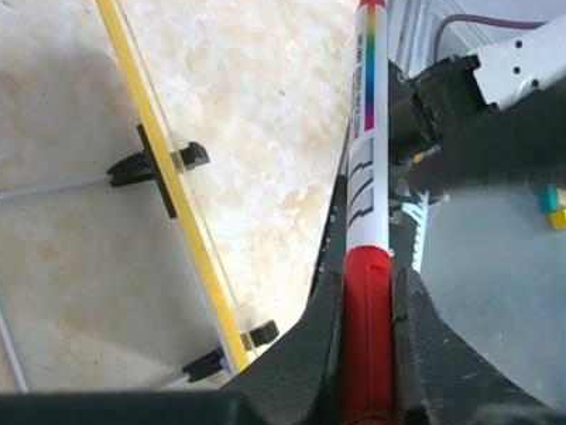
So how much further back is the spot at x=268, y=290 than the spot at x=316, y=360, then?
42.1 centimeters
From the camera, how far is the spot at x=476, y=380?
8.0 centimeters
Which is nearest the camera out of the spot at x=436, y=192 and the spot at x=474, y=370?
the spot at x=474, y=370
